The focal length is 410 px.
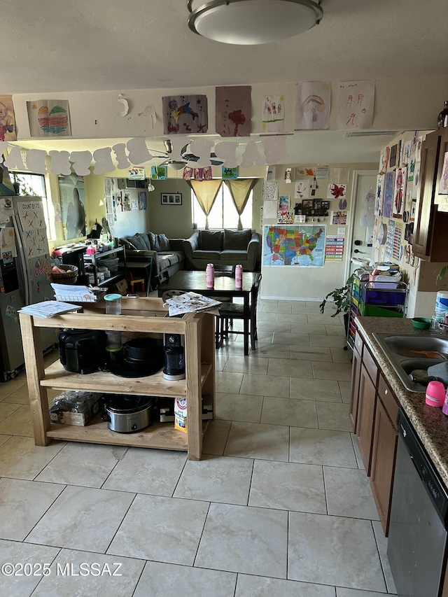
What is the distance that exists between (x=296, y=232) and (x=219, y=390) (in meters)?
3.40

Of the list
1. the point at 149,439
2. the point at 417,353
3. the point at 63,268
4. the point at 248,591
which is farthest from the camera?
the point at 63,268

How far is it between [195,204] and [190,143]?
740 centimetres

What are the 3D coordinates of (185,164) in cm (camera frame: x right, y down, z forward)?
(-49, -171, 525)

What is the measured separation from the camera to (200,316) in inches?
96.5

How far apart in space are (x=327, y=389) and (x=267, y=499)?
145 centimetres

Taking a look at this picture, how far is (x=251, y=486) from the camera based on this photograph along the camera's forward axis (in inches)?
89.7

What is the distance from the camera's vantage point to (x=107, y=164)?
2539 mm

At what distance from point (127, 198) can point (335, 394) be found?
21.5 feet

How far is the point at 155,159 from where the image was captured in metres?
6.57

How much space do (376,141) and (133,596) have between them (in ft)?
13.9

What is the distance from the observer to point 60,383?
255cm

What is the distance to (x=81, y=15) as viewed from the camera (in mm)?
1458

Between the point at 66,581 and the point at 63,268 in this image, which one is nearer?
the point at 66,581

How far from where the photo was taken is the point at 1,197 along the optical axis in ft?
11.6

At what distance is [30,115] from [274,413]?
2579 mm

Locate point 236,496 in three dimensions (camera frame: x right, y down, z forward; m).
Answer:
(0.07, 1.06, 2.20)

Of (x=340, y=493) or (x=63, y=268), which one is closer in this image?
(x=340, y=493)

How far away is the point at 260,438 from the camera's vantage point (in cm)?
274

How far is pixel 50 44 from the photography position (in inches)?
68.2

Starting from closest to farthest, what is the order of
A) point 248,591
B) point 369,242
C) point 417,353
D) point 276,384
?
point 248,591
point 417,353
point 276,384
point 369,242

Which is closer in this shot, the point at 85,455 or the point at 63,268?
the point at 85,455

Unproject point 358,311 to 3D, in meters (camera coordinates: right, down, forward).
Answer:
(1.24, 0.12, 3.78)
